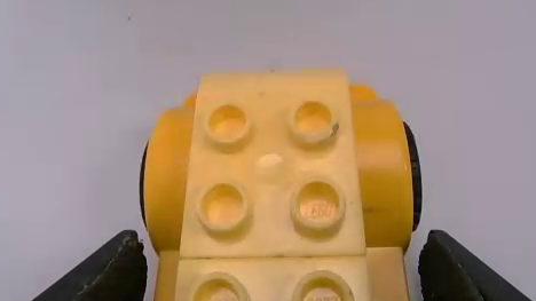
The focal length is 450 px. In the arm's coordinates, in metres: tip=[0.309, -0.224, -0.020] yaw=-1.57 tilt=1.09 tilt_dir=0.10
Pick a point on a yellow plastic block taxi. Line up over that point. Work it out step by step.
Yellow plastic block taxi: pixel (272, 200)
Going straight down, the gripper lands at: (277, 258)
Gap right in the picture ≈ 0.004 m
Gap up in the picture ≈ 0.003 m
Picture right, in the arm's axes = (cos(yaw), sin(yaw)) = (cos(-1.57), sin(-1.57)) = (0.001, -1.000)
Picture up, in the arm's axes = (-sin(yaw), cos(yaw)) = (1.000, 0.001)
Move = gap right * picture right + gap up * picture up = 0.004 * (0.001, -1.000) + 0.003 * (1.000, 0.001) = (0.003, -0.004) m
New position = tip + move = (0.309, -0.224) + (0.003, -0.004) = (0.312, -0.228) m
Distance to move = sqrt(0.003^2 + (-0.004)^2) = 0.005 m
Lined up before the move (within 0.02 m)? 0.005 < 0.02, so yes
